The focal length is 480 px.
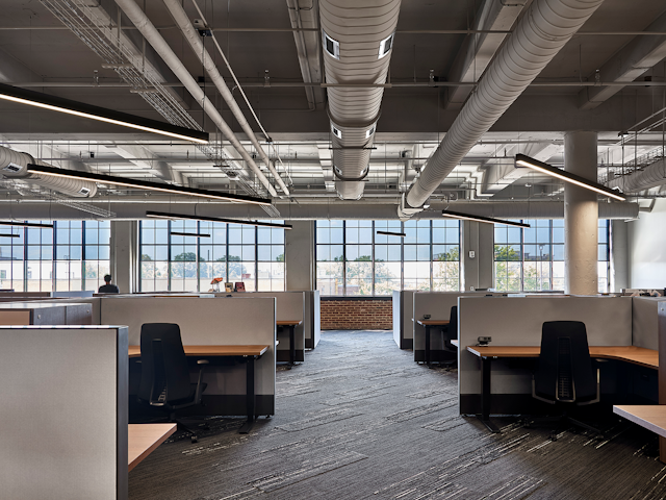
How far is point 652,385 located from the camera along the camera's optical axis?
469cm

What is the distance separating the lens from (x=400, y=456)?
3.95 m

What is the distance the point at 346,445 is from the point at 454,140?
3390mm

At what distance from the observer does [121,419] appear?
1856 mm

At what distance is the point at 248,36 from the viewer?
16.6 feet

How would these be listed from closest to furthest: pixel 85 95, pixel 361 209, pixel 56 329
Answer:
pixel 56 329 → pixel 85 95 → pixel 361 209

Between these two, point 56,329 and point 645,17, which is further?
point 645,17

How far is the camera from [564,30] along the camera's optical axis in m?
2.96

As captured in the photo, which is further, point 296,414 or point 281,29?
point 296,414

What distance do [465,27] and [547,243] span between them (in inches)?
437

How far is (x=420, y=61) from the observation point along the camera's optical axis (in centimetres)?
566

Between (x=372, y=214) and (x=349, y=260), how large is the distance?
319 cm

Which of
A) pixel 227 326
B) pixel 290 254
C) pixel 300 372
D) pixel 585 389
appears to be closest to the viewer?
pixel 585 389

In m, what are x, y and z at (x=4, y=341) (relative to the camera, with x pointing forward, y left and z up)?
(1.82, 1.27, -0.35)

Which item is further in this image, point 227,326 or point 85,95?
point 85,95

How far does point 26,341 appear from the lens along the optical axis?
182cm

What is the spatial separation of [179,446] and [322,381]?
2.91 meters

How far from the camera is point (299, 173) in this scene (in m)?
12.2

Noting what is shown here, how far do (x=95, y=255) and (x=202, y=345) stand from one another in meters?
10.7

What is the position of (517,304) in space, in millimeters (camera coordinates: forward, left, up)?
(5176, -1952, -578)

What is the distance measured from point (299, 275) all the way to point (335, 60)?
1085cm

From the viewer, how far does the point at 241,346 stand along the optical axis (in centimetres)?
496

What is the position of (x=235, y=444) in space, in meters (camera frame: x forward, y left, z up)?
(4.19, 0.85, -1.69)
